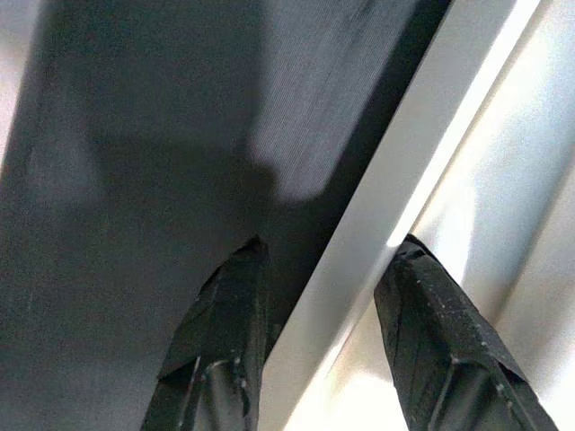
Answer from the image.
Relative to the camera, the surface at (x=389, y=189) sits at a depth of 8.7 cm.
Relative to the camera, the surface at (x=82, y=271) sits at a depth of 11.7 cm.
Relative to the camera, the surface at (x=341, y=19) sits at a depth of 10.9 cm.
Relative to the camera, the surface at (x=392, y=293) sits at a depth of 8.5 cm.
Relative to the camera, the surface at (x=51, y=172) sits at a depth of 11.0 cm.
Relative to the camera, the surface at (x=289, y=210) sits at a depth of 11.9 cm.
